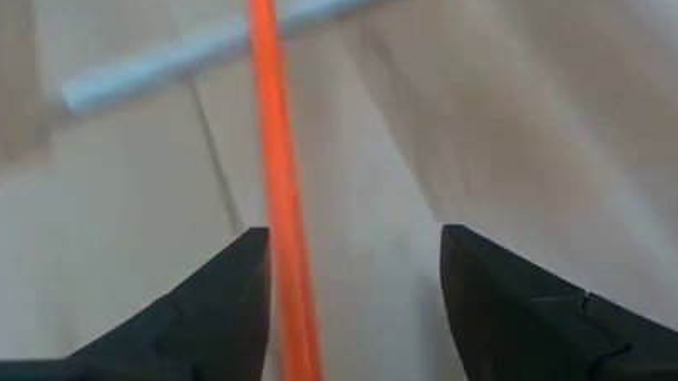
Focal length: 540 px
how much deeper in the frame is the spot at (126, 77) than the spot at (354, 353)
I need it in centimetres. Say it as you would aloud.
four centimetres
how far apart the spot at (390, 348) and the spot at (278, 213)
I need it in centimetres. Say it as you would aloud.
four centimetres
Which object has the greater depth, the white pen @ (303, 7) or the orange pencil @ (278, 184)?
the white pen
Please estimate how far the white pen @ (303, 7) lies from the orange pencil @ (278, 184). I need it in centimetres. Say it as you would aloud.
six centimetres
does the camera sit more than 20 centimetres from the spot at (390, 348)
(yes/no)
no
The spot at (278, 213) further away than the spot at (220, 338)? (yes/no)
yes
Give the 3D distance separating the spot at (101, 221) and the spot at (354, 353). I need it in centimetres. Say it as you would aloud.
seven centimetres
